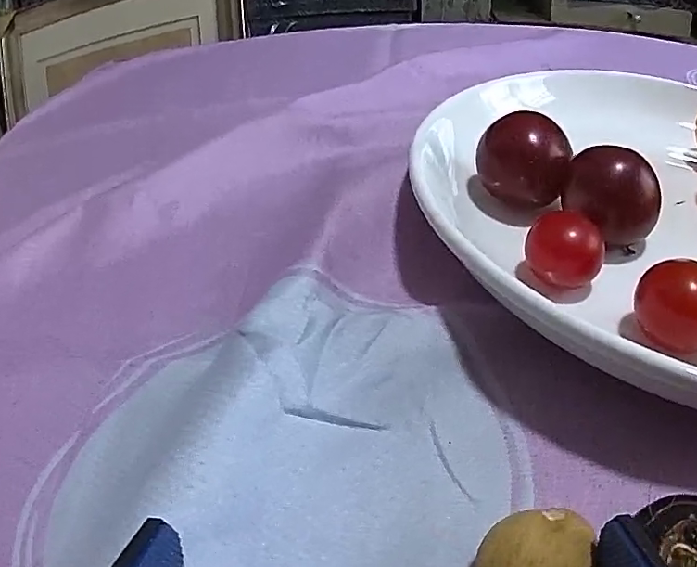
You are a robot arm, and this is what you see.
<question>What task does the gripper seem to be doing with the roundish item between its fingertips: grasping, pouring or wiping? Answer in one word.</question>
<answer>Grasping</answer>
<question>What depth would a depth sensor at the camera report for the surface at x=324, y=8 (cm)? A rough figure will do.</question>
<answer>122</answer>
<question>Check if the plate at x=573, y=330 is closer to camera than the surface at x=323, y=194.</question>
<answer>Yes.</answer>
<question>In three-dimensional space, how far apart are the surface at x=251, y=140 and the plate at x=573, y=330 (cm)? A rough figure will do.</question>
<answer>23</answer>
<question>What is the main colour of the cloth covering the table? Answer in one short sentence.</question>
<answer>The cloth is mainly purple.</answer>
<question>Which one is more distant from the lens: the surface at x=431, y=515 or the surface at x=251, y=140?</question>
<answer>surface at x=251, y=140</answer>
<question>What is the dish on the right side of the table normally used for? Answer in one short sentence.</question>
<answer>It is normally used for holding or serving food.</answer>
